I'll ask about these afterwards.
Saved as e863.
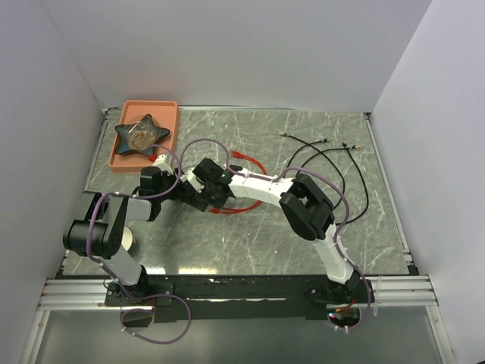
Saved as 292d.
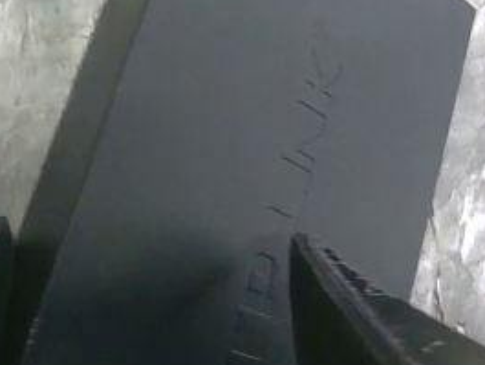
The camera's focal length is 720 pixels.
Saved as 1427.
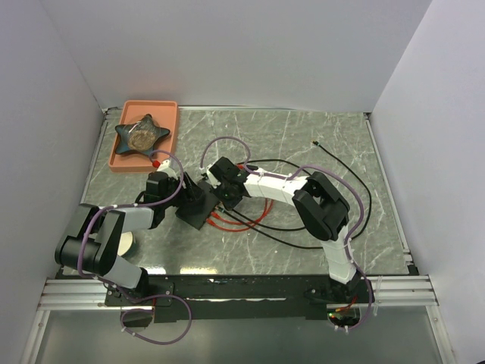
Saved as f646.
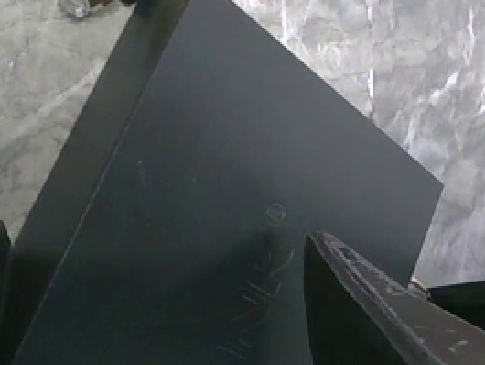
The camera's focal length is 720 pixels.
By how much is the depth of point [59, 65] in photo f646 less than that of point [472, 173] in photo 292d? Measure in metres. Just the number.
0.092
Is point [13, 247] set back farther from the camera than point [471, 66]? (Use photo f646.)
No.
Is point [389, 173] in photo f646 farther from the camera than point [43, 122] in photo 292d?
Yes.
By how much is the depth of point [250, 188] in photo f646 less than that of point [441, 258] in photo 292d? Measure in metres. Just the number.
0.078
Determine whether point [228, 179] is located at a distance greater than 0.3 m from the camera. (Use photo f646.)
No.
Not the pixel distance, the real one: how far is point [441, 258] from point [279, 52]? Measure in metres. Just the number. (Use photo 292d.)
0.110
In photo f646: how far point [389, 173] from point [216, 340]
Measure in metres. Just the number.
0.068
